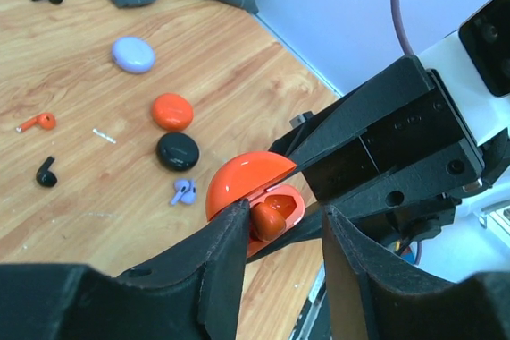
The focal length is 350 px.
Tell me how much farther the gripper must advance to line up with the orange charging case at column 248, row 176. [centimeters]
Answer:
around 0.8 cm
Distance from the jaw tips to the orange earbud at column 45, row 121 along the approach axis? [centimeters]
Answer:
around 16.6 cm
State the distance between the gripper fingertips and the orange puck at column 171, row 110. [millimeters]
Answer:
around 310 mm
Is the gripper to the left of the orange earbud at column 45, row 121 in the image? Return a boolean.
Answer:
false
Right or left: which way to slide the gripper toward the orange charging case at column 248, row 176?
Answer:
left
